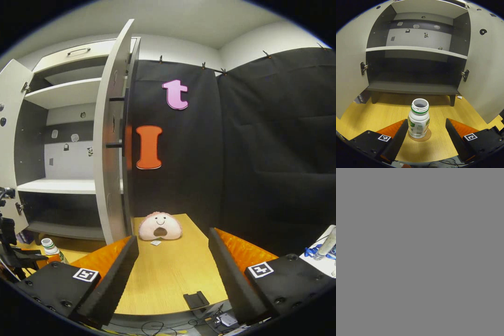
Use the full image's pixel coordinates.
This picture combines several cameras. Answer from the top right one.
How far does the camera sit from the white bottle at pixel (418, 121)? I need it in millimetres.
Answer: 127
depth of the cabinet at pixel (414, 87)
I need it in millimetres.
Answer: 325
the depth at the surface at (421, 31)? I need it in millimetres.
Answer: 427
